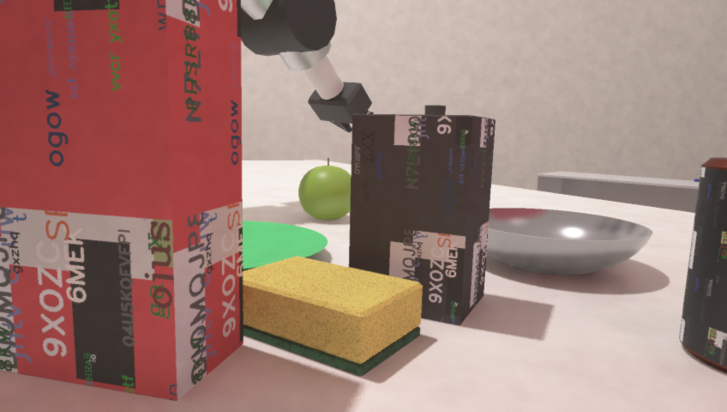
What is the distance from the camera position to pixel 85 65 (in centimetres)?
20.3

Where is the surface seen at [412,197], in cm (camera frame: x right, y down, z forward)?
(3.1, -0.5, 31.3)

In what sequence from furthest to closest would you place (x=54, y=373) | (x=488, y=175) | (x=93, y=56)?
1. (x=488, y=175)
2. (x=54, y=373)
3. (x=93, y=56)

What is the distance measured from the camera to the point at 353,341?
0.24m

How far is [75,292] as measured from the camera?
0.22m

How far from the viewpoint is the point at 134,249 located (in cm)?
21.0

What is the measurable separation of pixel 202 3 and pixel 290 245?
0.960ft

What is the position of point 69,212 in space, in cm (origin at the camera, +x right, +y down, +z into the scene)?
(-12.8, 0.3, 21.5)

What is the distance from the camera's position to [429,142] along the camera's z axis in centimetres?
30.4

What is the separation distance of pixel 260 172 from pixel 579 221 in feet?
3.22

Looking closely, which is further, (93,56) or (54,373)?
(54,373)

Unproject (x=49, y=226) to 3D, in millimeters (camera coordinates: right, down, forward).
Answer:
(-139, 9, 218)

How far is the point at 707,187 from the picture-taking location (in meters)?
0.26

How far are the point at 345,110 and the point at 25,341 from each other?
63.4cm

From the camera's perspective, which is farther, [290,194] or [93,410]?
[290,194]

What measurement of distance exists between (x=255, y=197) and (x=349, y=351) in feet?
2.13

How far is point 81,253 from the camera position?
0.22m

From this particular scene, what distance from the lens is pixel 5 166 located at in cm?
22.0

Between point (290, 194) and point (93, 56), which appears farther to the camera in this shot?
point (290, 194)

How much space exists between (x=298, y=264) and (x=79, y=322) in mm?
130

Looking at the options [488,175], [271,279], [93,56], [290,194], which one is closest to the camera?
[93,56]

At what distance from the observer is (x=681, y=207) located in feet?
5.30

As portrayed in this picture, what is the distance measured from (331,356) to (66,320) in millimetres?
124
